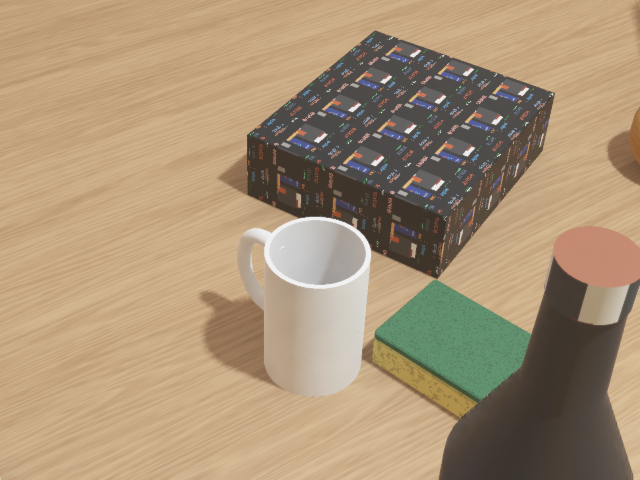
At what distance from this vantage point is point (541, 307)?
357 mm

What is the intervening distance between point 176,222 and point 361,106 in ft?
0.568

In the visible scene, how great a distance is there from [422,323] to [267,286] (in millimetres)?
116

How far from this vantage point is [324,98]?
0.836 m

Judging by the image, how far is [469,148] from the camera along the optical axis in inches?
31.16

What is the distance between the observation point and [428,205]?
0.738m

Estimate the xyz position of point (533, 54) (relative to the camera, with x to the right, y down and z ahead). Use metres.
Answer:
(0.209, -0.181, 1.016)

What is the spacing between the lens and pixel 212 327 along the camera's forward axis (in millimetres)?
724

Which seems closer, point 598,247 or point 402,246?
point 598,247

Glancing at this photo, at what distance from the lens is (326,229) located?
2.189ft

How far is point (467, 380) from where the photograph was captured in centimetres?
65.7

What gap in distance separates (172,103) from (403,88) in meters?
0.215

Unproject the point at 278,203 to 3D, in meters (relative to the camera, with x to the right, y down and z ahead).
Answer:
(-0.033, -0.029, 0.819)

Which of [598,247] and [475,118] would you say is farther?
[475,118]

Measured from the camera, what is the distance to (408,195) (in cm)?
74.6

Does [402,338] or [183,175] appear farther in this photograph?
[183,175]

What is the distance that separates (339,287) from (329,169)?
0.168 m
